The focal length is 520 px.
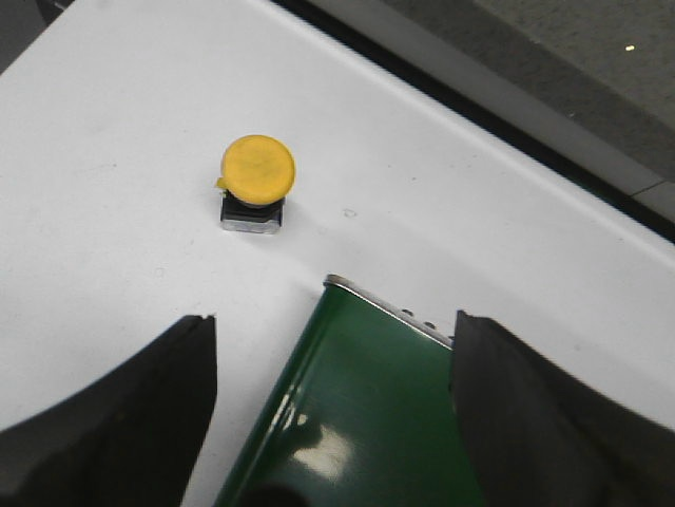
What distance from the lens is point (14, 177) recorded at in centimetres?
30.7

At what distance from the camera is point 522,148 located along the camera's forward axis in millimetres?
397

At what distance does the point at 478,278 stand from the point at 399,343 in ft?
0.398

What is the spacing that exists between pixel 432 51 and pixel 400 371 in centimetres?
22.4

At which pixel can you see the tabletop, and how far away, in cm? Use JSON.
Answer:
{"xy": [107, 138], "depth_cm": 32.7}

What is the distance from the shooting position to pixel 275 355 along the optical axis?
0.310 metres

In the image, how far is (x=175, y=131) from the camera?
1.111ft

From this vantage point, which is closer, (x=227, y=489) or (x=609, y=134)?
(x=227, y=489)

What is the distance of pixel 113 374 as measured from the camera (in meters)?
0.087

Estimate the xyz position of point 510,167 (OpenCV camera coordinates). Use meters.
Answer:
(0.130, -0.047, 0.391)

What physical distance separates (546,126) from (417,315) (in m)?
0.166

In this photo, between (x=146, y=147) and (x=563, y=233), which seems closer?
(x=146, y=147)

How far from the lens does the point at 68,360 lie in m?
0.286

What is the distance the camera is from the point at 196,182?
1.089 ft

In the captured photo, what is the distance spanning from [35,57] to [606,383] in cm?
43.4

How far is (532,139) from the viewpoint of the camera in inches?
15.57

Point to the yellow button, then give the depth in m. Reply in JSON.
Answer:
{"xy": [255, 183], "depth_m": 0.262}

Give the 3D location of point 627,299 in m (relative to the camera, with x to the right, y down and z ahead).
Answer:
(0.211, 0.050, 0.381)
